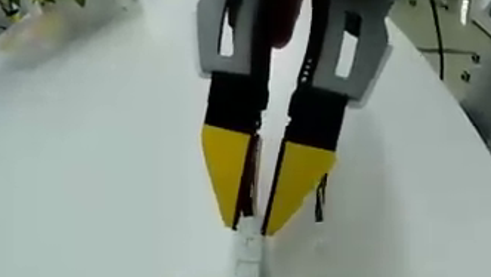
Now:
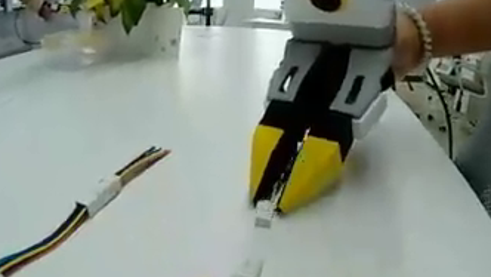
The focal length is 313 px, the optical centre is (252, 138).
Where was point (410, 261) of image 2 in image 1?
[445, 245]
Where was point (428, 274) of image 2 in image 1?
[460, 255]
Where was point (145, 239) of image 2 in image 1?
out of view
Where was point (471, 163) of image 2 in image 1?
[479, 104]
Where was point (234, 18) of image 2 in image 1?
out of view
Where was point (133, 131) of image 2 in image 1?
[148, 148]
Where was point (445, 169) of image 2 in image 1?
[456, 119]
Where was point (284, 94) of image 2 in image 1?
moved
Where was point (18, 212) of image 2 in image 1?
out of view
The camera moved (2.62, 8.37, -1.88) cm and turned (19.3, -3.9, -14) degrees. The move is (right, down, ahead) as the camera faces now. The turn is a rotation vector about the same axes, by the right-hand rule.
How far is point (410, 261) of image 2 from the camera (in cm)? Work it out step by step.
Same point in image 1: (445, 245)
Lens distortion: too large to triangulate
Estimated depth ~ 14.1 cm
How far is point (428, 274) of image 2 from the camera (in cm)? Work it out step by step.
Same point in image 1: (460, 255)
Lens distortion: too large to triangulate
Estimated depth ~ 13.1 cm
